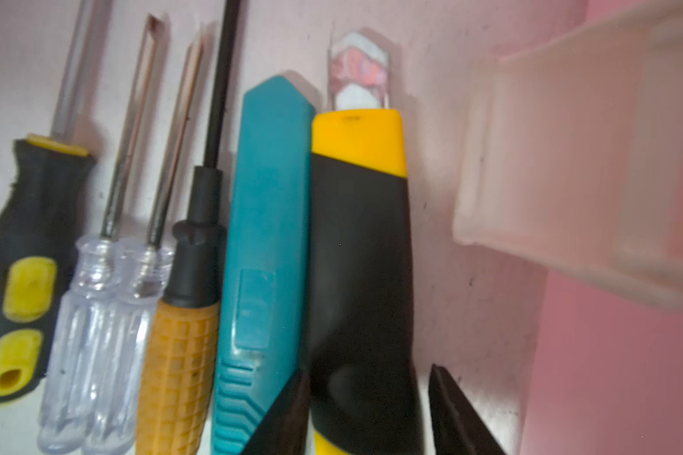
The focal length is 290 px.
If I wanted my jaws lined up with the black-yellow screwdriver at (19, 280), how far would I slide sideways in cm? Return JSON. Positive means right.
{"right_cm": -10.7}
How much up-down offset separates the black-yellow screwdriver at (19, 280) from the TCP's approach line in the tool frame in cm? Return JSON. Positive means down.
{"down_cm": -2.9}
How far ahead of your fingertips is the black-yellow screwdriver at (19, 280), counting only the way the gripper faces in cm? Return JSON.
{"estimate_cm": 1.3}
